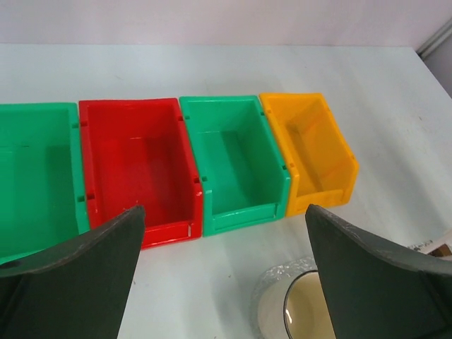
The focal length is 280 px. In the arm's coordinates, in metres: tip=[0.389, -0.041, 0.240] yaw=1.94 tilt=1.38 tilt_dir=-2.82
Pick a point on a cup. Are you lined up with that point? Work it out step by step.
Cup: pixel (292, 310)
Going straight down, the gripper lands at: (179, 269)
Offset right in the image ≈ 0.146 m
Offset up in the image ≈ -0.046 m
Image right, in the arm's axes = (cos(yaw), sin(yaw)) = (cos(1.94), sin(1.94)) = (-0.361, 0.933)
Image up, in the arm's axes = (-sin(yaw), cos(yaw)) = (-0.933, -0.361)
Move = offset right × image right + offset up × image up = 0.146 × (-0.361, 0.933) + (-0.046) × (-0.933, -0.361) = (-0.010, 0.153) m
Goal = tip + move = (0.389, -0.041) + (-0.010, 0.153) = (0.379, 0.112) m
Length of the move = √((-0.010)² + 0.153²) = 0.153 m
Lined up (within 0.02 m)? 0.153 ≥ 0.02, so no
